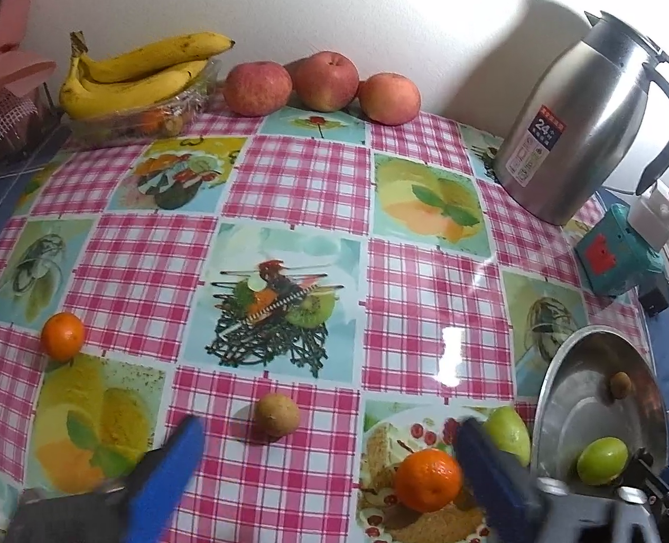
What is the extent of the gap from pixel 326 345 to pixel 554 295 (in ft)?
0.76

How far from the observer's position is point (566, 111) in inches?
9.19

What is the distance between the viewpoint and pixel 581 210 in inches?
14.28

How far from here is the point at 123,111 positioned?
0.27m

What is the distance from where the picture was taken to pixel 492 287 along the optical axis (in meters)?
0.26

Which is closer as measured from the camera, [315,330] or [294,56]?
[315,330]

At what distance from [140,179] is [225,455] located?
0.871 feet

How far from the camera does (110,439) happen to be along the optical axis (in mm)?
154

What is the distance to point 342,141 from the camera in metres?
0.33

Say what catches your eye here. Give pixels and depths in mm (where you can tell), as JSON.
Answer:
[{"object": "green fruit", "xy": [509, 431], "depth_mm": 162}, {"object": "brown longan", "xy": [276, 415], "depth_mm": 162}, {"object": "steel kettle", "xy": [580, 127]}, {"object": "teal box", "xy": [617, 257]}]

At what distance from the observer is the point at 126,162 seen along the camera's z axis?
0.29 meters

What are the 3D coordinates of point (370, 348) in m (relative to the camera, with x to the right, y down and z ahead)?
(0.025, 0.052, 0.215)

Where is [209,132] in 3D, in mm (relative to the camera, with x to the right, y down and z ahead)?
(-138, -163, 326)

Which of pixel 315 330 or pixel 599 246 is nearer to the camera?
pixel 315 330

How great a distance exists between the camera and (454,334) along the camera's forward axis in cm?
22.8

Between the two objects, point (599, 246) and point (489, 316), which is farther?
point (599, 246)

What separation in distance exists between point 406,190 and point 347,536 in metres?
0.29

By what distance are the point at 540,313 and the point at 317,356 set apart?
20.6cm
